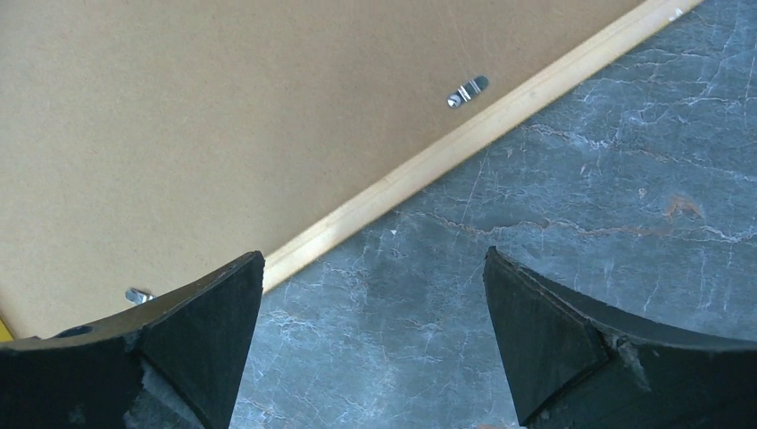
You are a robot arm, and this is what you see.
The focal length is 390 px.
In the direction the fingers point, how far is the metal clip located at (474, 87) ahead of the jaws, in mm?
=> 102
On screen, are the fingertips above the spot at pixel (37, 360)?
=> yes
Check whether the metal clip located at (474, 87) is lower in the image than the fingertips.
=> no
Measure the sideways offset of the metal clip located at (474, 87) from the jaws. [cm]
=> 5.4 to the right
